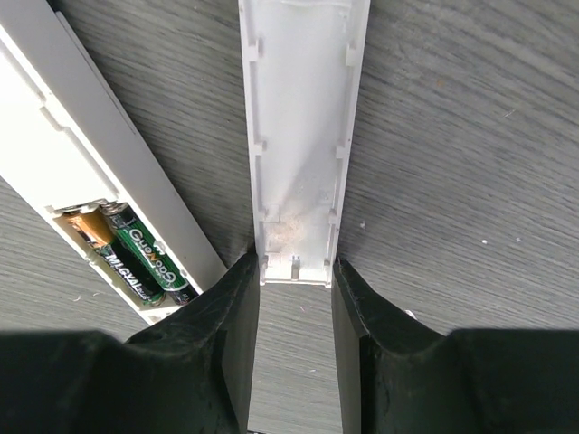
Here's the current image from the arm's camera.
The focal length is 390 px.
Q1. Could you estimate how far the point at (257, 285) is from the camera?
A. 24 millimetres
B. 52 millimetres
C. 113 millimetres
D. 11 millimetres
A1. C

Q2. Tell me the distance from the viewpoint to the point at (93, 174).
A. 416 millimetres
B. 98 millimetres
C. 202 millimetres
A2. B

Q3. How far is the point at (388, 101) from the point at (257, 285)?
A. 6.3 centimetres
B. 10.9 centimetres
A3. A

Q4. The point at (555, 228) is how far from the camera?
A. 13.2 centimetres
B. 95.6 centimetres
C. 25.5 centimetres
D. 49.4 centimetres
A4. A

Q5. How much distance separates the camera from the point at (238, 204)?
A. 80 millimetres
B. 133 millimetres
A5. B

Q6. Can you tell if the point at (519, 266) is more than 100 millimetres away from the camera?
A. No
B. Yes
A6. B

